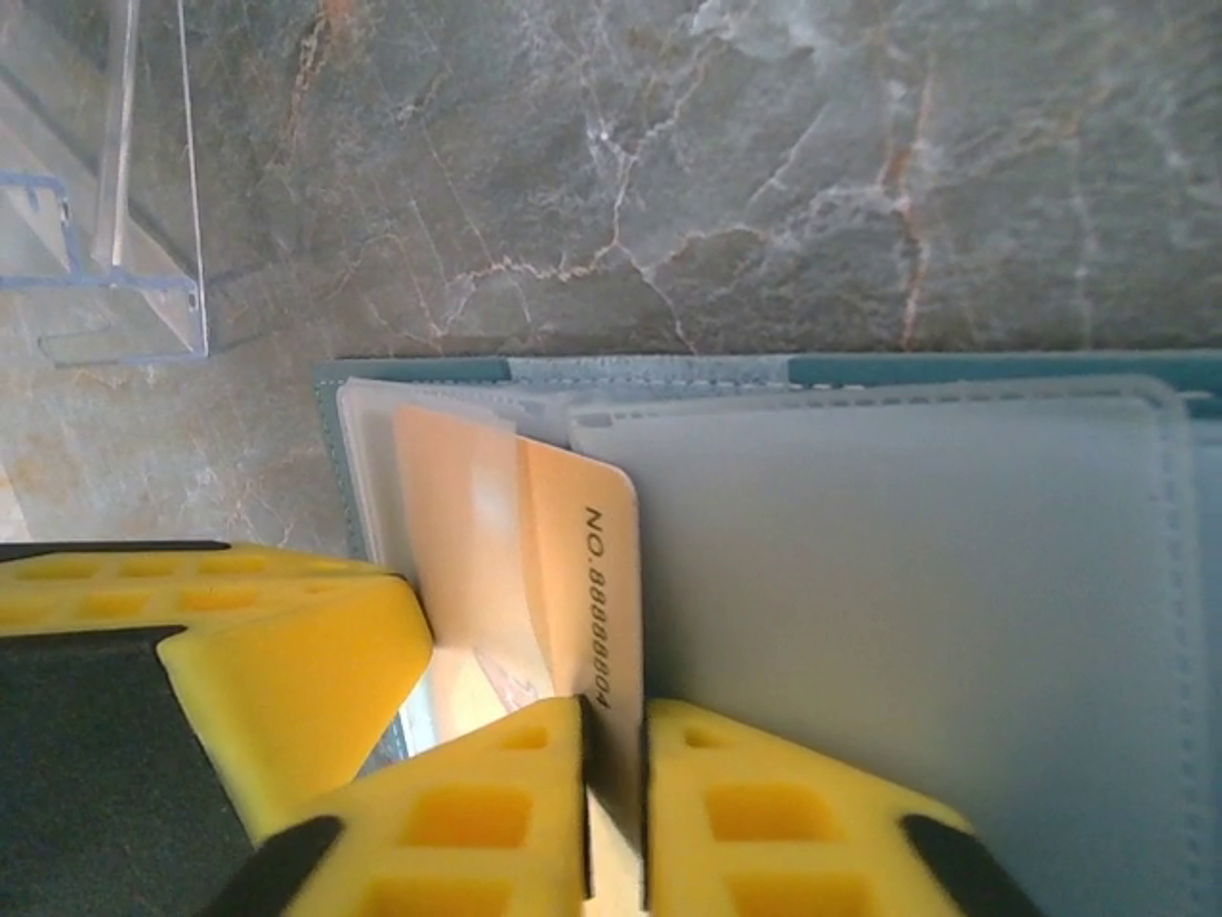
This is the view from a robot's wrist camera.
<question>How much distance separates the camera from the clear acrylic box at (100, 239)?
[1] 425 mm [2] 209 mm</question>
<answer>[2]</answer>
